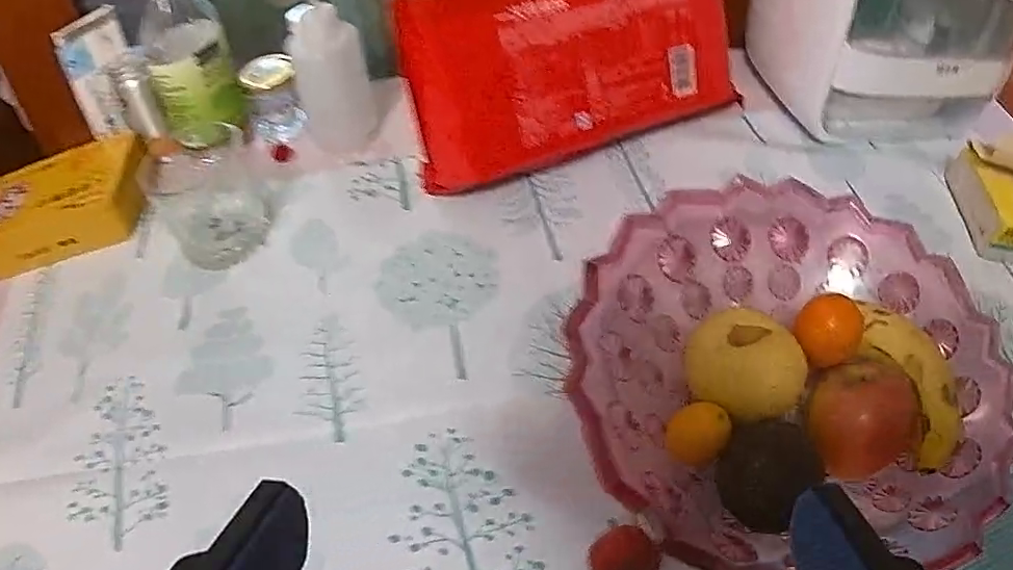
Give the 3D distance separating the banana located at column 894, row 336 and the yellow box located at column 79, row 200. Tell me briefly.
Looks like 0.627 meters.
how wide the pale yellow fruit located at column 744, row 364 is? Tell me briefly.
Best guess: 0.071 meters.
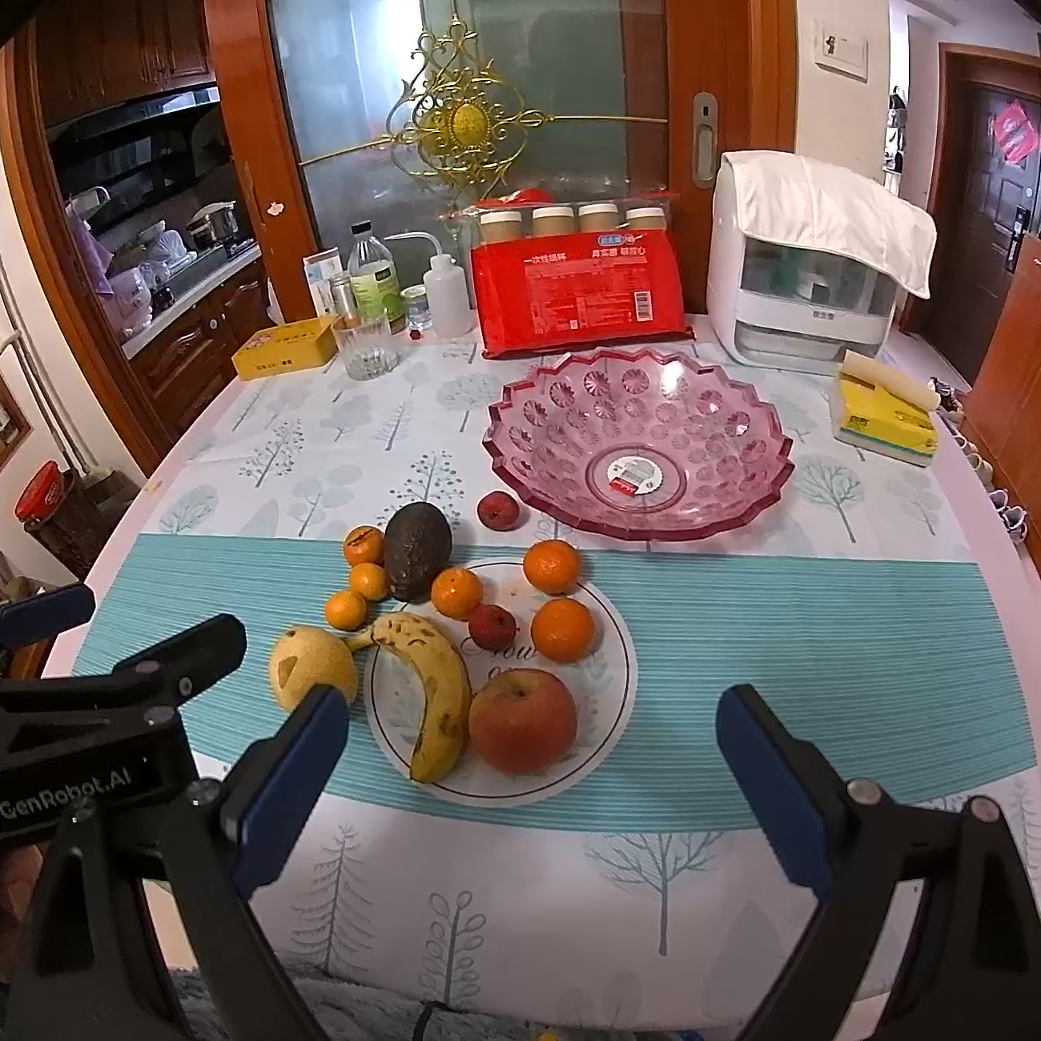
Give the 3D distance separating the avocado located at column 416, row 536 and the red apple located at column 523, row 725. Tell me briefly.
Looks like 0.175 meters.
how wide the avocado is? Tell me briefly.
Best guess: 0.054 meters.
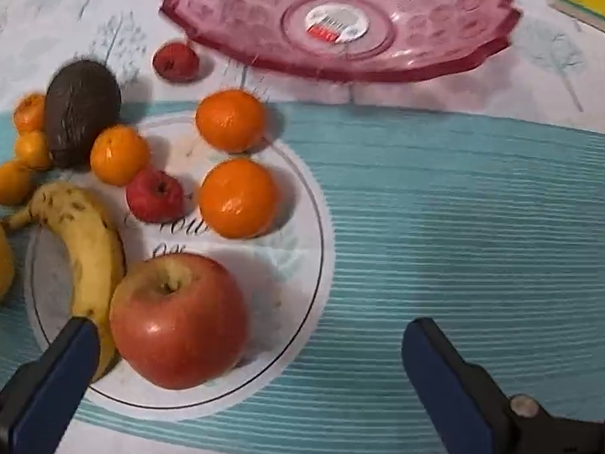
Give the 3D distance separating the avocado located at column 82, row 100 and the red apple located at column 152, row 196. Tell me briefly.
Looks like 0.089 meters.
